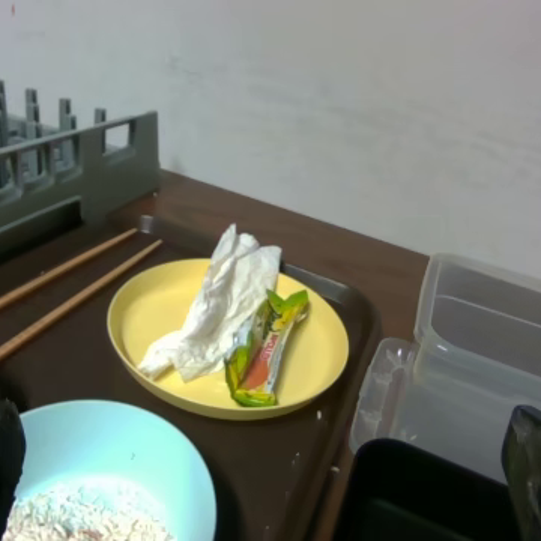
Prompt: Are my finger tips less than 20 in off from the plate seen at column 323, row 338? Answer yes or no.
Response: Yes

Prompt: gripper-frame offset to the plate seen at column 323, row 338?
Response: 2.0 in to the right; 5.6 in down; 10.3 in forward

